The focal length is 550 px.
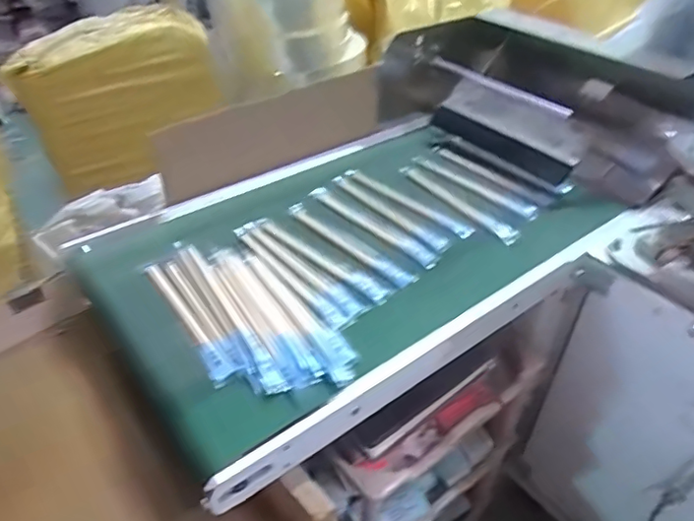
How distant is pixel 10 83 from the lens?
3.377 feet

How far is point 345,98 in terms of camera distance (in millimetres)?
1030

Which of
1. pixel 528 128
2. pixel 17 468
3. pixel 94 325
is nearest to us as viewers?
pixel 17 468

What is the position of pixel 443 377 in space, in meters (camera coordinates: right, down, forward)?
(0.113, 0.137, 0.656)

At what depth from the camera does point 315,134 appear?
1096 millimetres

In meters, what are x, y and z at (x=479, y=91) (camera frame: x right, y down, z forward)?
(0.212, -0.272, 0.898)

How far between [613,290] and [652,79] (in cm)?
38.7

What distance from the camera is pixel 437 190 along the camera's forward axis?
0.882 m

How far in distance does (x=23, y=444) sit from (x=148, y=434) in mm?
147

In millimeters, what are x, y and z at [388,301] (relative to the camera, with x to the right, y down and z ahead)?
(48, 49, 657)

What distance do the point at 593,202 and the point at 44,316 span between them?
80.9 centimetres

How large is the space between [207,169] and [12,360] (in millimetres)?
572

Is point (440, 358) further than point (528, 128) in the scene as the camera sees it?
No

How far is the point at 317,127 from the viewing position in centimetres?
109.0

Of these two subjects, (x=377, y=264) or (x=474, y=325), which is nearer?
(x=474, y=325)

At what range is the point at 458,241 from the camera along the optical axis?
76.4 centimetres

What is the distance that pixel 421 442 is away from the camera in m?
0.720

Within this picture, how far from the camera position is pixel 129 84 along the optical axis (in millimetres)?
1182

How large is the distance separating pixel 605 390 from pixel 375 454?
0.403 meters

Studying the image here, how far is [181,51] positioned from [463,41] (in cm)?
64.2

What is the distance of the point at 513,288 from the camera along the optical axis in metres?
0.687

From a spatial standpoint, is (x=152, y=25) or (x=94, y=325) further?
(x=152, y=25)

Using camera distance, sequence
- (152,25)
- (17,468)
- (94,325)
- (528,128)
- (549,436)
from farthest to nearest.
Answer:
1. (152,25)
2. (549,436)
3. (528,128)
4. (94,325)
5. (17,468)
